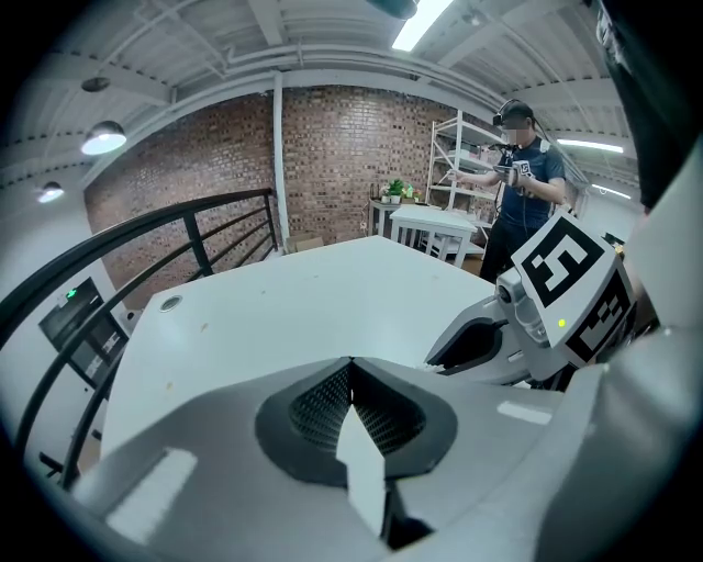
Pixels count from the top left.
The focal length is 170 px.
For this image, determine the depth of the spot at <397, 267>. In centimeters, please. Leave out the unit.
41.6

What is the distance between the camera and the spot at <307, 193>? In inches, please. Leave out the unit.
82.0

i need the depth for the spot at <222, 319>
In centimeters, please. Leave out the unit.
24.7

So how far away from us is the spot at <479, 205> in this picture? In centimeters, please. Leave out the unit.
242.3

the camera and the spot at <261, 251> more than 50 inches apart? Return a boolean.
true

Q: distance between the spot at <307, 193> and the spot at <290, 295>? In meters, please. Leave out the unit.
2.180

